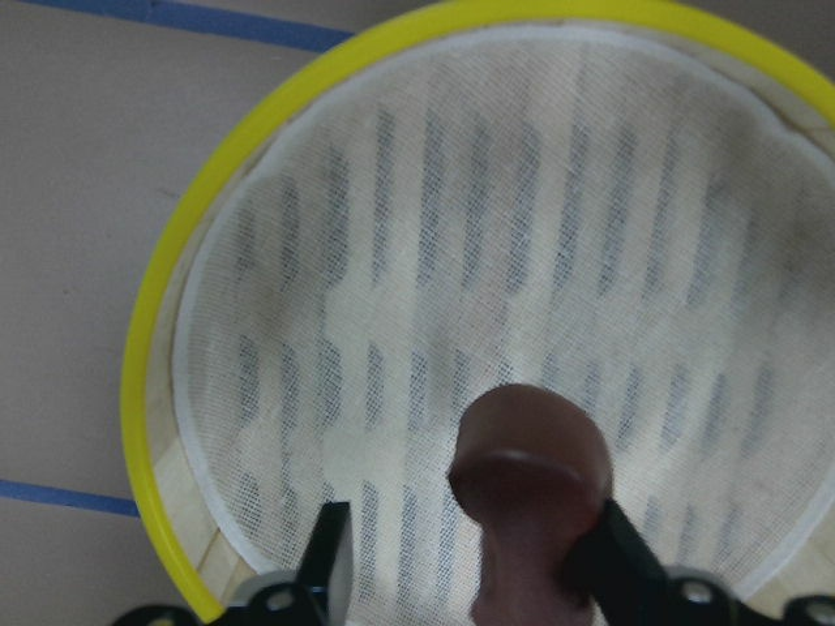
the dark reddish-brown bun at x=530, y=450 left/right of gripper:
Right.
